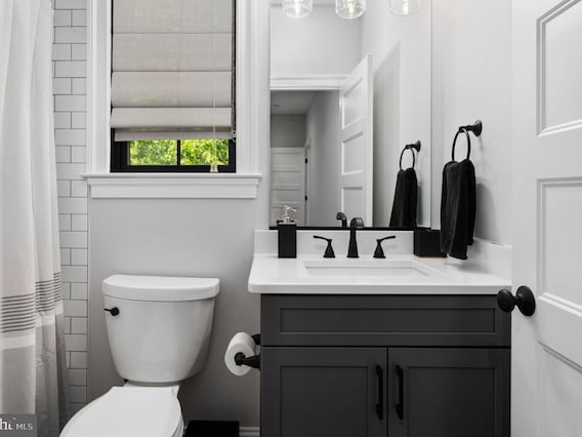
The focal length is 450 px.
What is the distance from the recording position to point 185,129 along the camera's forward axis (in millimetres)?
2003

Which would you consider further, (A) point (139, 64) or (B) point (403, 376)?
(A) point (139, 64)

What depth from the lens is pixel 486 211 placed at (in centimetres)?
157

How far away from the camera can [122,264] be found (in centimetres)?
197

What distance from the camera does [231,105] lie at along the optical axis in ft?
6.49

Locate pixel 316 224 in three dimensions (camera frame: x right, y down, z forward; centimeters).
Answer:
(11, 2, 192)

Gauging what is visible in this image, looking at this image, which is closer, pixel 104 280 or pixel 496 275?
pixel 496 275

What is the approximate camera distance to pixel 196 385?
6.50ft

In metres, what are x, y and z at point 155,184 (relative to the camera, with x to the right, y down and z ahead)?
(-0.59, -0.15, 1.95)

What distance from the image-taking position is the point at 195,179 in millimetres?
1944

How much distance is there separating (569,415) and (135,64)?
6.44 ft

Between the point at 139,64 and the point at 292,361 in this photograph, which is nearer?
the point at 292,361

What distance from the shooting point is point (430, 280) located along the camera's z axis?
4.29 ft

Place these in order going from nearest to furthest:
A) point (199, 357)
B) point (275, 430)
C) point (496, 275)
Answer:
point (275, 430) < point (496, 275) < point (199, 357)

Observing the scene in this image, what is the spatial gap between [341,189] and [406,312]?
776mm

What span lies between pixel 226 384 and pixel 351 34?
1607 mm

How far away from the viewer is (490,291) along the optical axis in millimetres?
1232

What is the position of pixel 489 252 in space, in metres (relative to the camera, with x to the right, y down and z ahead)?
(0.67, 0.12, 1.50)

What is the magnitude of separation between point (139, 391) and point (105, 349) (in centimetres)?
57

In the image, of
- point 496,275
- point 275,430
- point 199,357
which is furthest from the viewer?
point 199,357

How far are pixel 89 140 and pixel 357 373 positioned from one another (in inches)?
59.3

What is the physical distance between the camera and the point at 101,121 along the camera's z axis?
1.98 metres

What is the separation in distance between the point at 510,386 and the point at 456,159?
90 centimetres
